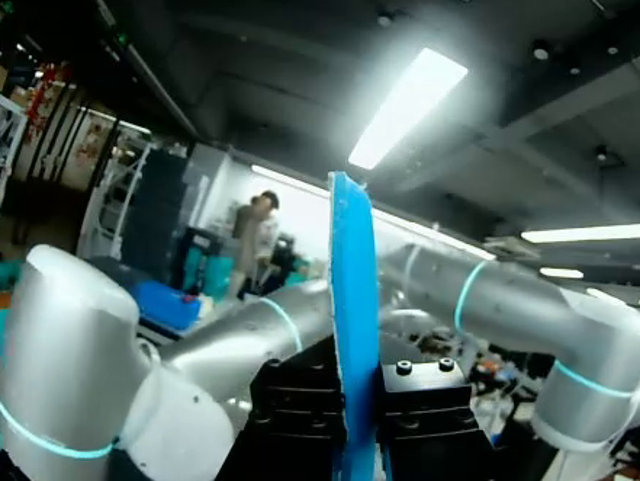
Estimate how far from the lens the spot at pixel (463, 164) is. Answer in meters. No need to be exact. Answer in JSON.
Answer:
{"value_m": 3.41}
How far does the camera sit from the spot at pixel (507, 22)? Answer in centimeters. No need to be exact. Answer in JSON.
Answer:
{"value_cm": 142}
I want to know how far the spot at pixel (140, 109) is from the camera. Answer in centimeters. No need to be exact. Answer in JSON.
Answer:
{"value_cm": 408}
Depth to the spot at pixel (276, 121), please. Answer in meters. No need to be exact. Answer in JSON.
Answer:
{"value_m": 4.39}
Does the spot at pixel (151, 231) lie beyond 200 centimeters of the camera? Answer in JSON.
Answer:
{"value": false}
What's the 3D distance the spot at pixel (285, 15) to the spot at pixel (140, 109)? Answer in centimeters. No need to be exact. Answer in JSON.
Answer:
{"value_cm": 317}
